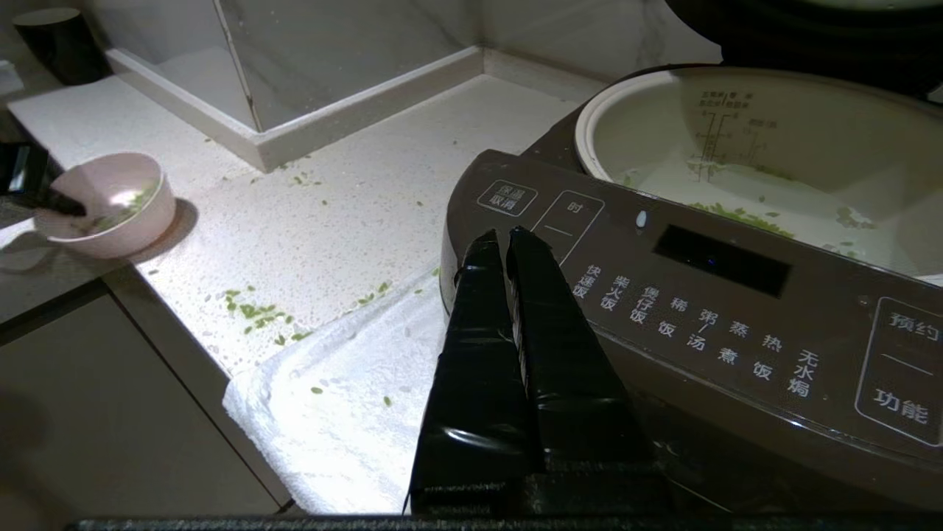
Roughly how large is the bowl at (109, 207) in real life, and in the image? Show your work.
Actual size ≈ 13.3 cm
Edge pixels: (42, 236), (168, 182)
Apparent size = √((168 − 42)² + (236 − 182)²) = 137 px
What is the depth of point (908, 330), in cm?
13.9
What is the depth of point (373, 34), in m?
0.627
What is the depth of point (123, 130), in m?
0.663
